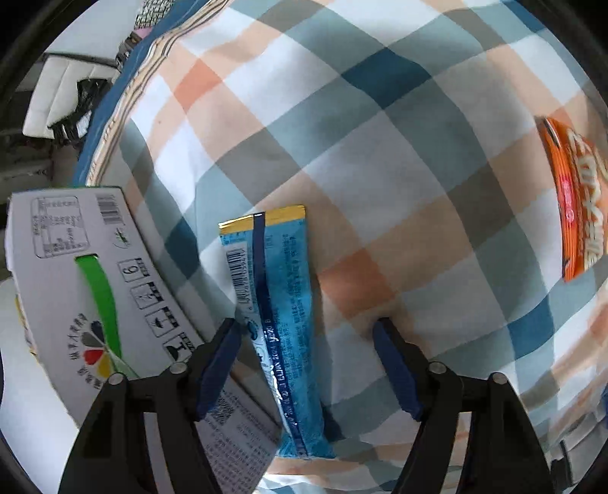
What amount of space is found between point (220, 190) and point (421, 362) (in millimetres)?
129

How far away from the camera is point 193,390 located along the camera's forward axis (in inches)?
2.51

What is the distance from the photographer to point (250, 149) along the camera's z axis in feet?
0.36

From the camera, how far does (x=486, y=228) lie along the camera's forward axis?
8.4 cm

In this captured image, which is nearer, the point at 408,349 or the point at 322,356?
the point at 408,349

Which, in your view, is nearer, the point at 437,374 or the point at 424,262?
the point at 437,374

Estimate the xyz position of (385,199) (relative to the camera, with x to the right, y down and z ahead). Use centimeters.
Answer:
(3.6, -2.7, 9.8)

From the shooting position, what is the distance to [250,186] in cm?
11.5

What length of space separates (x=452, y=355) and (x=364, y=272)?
0.07 meters

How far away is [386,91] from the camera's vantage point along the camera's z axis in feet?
0.27

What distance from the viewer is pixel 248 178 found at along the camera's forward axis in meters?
0.11

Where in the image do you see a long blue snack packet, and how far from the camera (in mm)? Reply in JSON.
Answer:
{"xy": [277, 304], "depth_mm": 117}

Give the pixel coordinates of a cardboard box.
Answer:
(87, 289)

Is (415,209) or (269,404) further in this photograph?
(269,404)

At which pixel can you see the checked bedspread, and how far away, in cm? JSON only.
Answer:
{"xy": [342, 133], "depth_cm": 9.4}

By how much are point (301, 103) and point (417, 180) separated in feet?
0.21

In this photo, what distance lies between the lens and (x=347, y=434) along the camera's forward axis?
0.14 metres

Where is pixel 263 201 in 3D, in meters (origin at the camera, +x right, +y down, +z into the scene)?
(-0.021, -0.029, 0.115)

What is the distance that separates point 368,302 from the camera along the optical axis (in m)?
0.11

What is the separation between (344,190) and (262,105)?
0.205 feet
